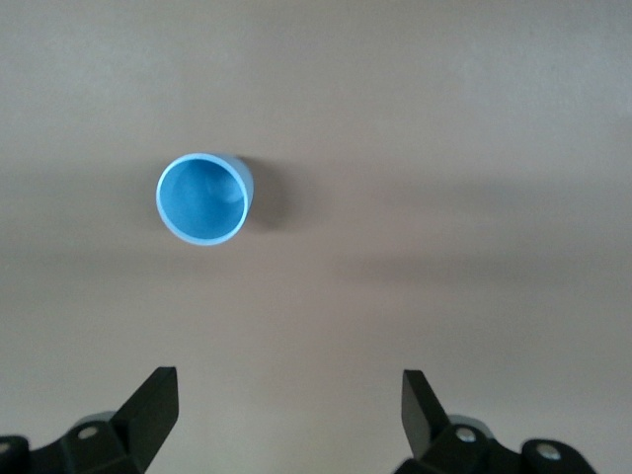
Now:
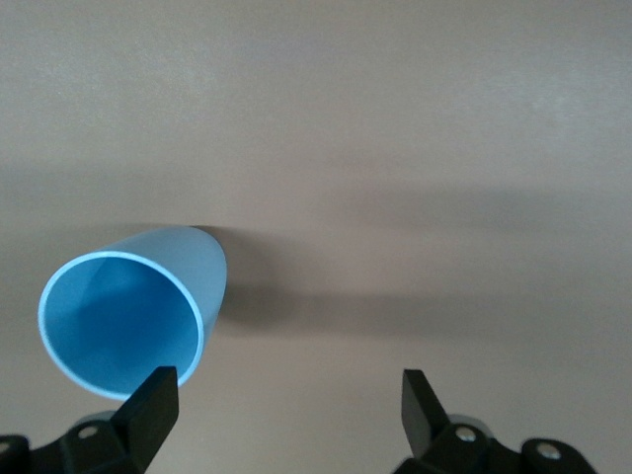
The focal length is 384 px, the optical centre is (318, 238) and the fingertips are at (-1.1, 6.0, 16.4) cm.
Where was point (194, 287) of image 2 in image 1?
[243, 180]
